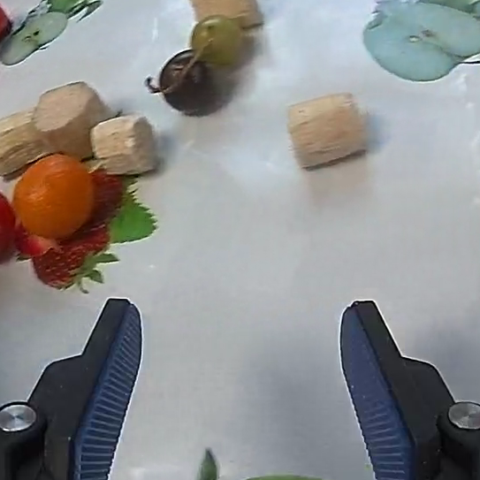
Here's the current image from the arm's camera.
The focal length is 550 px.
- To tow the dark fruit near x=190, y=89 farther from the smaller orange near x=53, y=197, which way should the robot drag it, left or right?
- Right
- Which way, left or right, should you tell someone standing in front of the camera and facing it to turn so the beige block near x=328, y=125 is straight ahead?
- Left
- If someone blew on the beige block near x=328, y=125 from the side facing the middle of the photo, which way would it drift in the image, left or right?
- Right
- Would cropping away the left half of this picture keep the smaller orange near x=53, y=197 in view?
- No
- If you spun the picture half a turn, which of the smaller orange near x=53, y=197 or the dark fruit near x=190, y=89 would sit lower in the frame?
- The dark fruit
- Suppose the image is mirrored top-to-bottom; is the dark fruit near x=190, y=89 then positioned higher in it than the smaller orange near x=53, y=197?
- No
